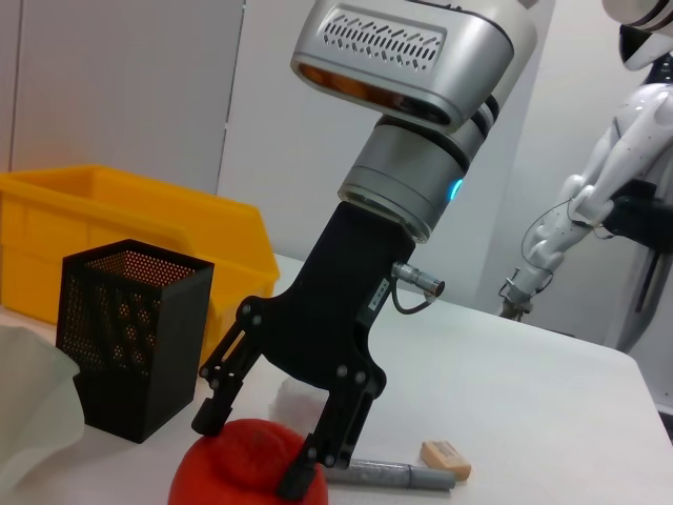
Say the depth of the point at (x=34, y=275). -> 55.7 cm
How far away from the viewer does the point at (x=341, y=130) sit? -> 89.4 cm
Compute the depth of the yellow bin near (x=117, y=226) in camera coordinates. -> 51.4 cm
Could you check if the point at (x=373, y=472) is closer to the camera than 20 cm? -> no
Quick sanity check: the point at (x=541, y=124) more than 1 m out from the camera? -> yes
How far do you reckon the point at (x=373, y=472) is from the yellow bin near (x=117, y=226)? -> 27.4 cm
